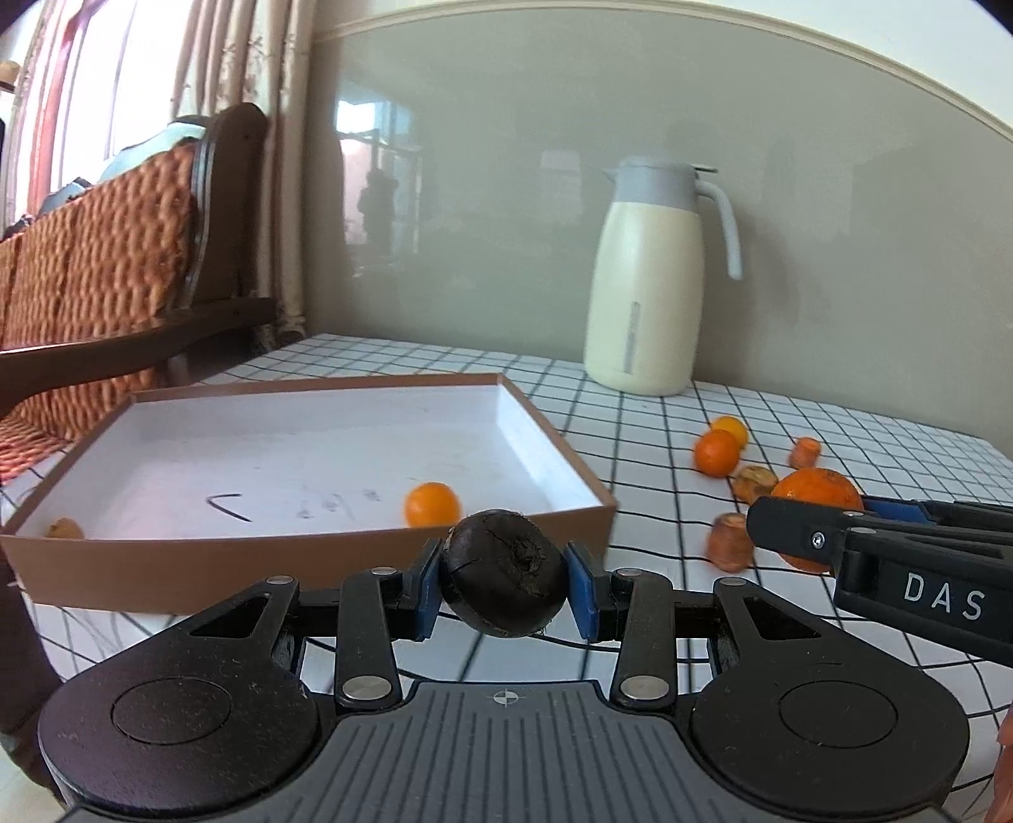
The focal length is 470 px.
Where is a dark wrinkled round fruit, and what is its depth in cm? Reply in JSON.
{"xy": [504, 581], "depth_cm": 12.5}
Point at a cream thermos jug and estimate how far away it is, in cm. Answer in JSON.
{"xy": [645, 309], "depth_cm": 48.2}
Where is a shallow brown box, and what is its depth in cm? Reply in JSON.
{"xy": [314, 467], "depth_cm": 31.9}
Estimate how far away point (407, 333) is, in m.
0.721
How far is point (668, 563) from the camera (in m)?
0.252
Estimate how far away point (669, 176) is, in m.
0.433
